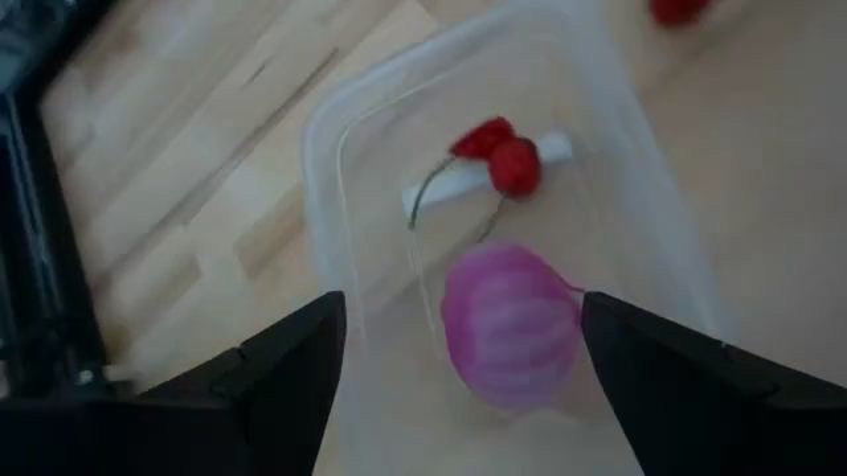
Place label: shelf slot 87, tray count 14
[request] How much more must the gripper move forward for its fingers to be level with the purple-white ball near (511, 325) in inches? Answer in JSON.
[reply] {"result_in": 0.8}
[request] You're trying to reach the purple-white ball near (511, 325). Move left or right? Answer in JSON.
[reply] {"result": "right"}
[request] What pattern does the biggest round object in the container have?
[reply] It has pale stripes running over a purple-pink surface.
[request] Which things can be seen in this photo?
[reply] There is a clear plastic container holding a purple-pink onion-like object, small red objects with thin stems and a white stick-like piece, along with black gripper fingers, another red object outside the container and a black object at the left.
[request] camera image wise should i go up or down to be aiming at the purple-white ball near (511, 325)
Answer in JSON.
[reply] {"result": "down"}
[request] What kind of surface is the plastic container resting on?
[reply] It is resting on a light wooden surface made of joined strips.
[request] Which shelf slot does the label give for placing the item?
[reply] Slot 87
